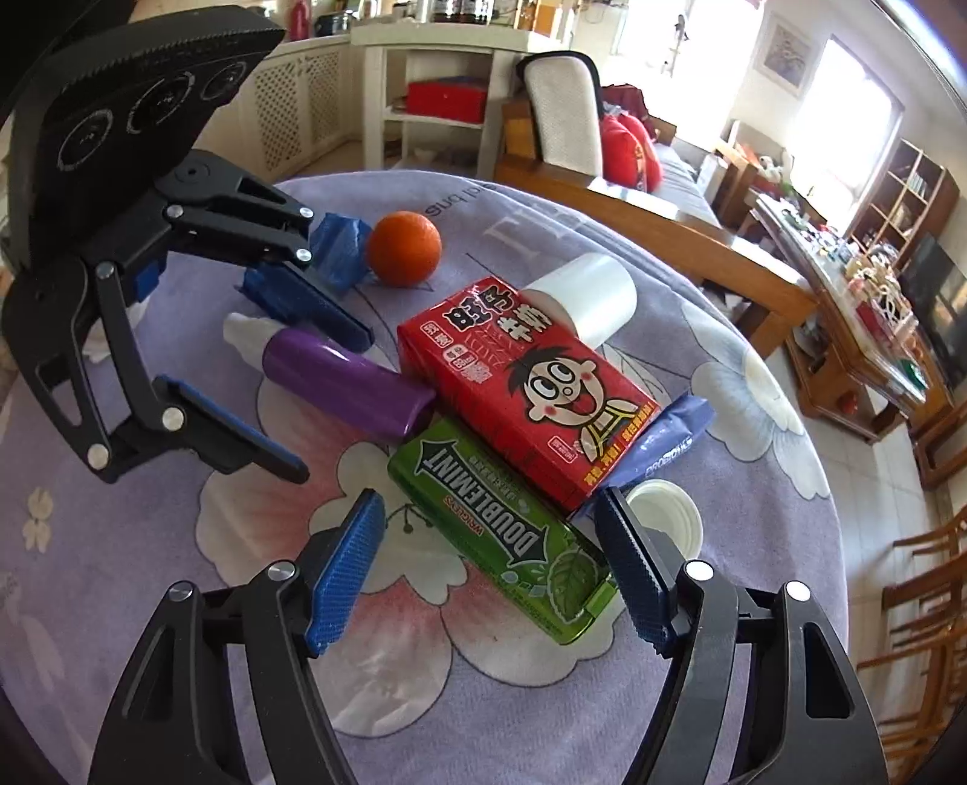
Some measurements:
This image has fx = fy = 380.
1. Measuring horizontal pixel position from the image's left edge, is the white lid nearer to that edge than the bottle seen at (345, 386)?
no
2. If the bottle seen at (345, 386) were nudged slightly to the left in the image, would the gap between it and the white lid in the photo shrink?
no
